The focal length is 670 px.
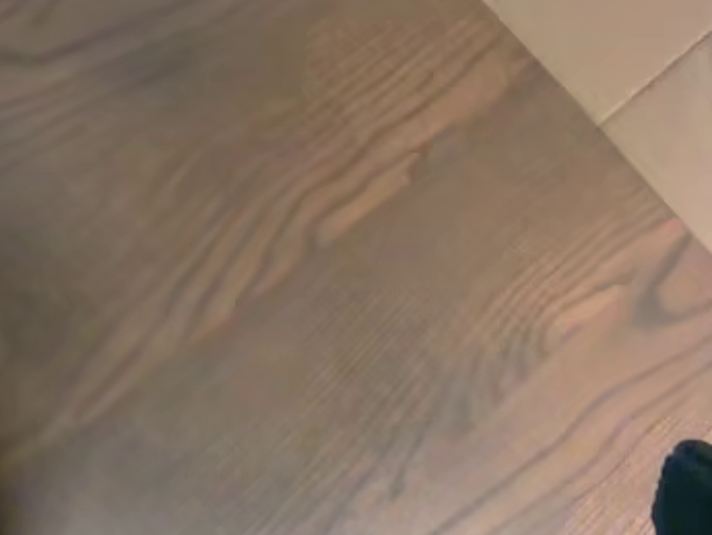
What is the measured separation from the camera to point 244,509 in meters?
0.470

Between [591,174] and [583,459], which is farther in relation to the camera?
[591,174]

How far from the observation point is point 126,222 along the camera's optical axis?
503 mm

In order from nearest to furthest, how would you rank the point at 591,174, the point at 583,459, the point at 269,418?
the point at 269,418 < the point at 583,459 < the point at 591,174

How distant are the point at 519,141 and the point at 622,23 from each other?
0.120 metres

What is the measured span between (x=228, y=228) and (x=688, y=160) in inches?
14.93

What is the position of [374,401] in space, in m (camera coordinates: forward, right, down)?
(0.512, 0.013, 0.101)

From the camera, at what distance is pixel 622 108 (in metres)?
0.589

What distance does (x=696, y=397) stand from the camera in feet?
1.888

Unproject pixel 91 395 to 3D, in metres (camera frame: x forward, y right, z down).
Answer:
(0.465, -0.190, 0.092)

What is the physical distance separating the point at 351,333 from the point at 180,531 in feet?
0.619

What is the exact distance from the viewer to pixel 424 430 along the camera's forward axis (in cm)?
51.5

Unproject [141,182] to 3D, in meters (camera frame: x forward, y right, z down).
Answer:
(0.514, -0.170, -0.067)

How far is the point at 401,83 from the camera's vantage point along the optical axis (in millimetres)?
590

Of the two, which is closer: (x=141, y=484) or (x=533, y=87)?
(x=141, y=484)

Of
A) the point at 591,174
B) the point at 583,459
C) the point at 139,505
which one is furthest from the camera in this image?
the point at 591,174

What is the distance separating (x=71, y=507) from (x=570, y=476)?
0.370 meters

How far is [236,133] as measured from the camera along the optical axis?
0.543 metres

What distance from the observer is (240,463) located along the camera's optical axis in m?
0.478

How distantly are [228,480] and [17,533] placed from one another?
0.145 m

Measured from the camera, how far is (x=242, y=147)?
0.541 m

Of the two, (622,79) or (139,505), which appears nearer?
(139,505)

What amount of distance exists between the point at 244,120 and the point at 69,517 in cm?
32.7
